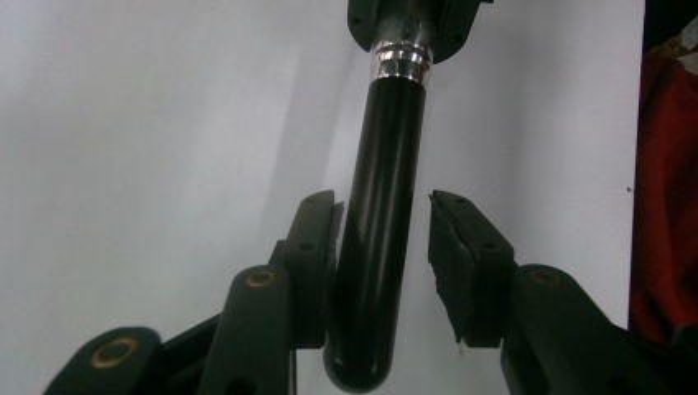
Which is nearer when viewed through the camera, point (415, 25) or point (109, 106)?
point (415, 25)

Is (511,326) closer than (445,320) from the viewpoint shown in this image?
Yes

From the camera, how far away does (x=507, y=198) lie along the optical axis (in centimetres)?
14.7

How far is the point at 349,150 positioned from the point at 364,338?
0.088 metres

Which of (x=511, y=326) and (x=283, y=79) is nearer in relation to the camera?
(x=511, y=326)

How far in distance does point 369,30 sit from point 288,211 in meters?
0.071

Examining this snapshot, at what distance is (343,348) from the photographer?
73 millimetres

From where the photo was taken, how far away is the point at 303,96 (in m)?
0.151

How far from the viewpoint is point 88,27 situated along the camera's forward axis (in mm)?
149

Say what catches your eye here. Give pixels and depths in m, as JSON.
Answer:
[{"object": "black handle", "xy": [387, 165], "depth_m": 0.082}]

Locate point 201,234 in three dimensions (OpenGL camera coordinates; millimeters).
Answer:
(-56, -14, -134)

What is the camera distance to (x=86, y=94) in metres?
0.143

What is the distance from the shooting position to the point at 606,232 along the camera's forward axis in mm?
146

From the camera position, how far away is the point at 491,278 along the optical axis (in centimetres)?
7.1

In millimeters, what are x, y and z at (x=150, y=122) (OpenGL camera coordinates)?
(-80, 30, -142)

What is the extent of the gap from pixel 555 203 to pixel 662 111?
153mm

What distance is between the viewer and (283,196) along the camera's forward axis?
14.0 cm

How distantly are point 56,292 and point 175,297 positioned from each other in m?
0.041
